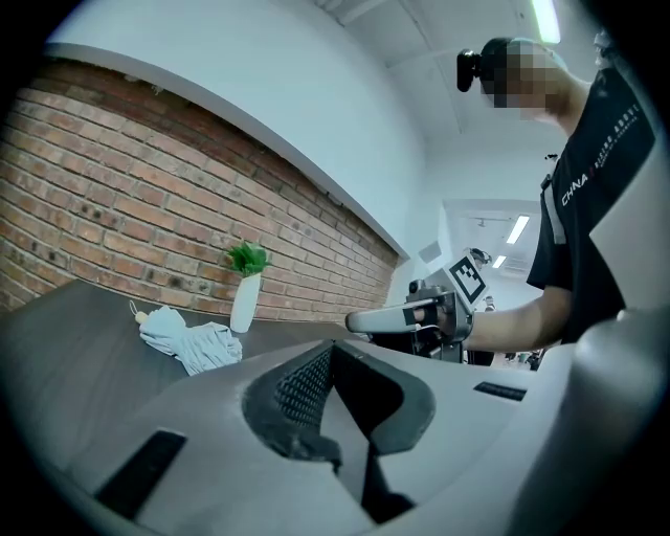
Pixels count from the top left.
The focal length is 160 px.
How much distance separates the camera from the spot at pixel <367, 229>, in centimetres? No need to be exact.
112 cm
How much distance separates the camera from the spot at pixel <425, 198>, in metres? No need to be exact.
1.49 m
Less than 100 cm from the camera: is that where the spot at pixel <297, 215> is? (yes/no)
yes
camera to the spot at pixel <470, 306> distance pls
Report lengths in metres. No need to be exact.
0.15 m
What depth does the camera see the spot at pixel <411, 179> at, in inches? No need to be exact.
52 in
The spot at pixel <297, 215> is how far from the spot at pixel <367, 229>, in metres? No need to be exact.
0.59 m
